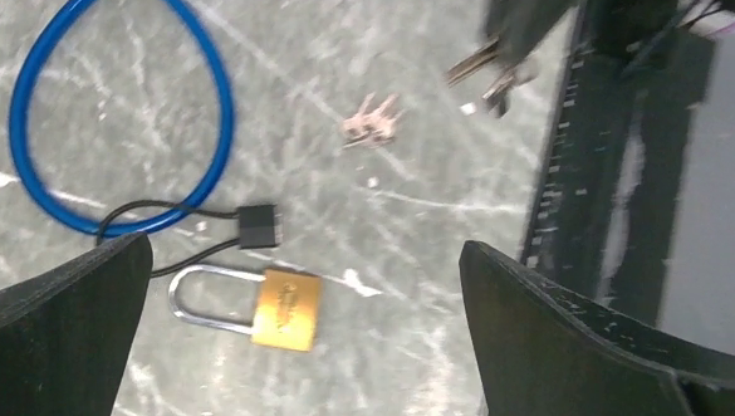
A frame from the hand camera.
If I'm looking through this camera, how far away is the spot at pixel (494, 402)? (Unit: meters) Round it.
Close to 0.12 meters.
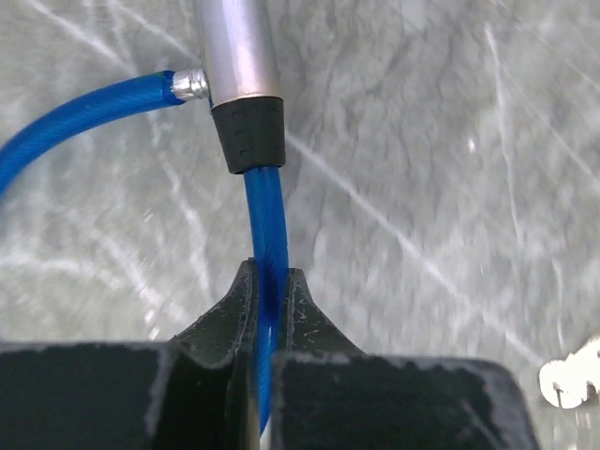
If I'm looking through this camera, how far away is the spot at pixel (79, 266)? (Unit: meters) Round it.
Close to 0.21 meters.
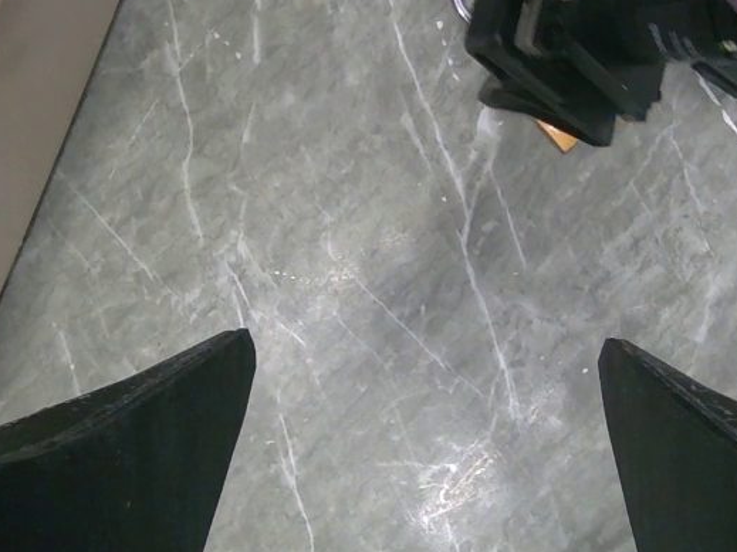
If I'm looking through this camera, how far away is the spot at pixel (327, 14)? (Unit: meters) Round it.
Close to 0.34 meters.
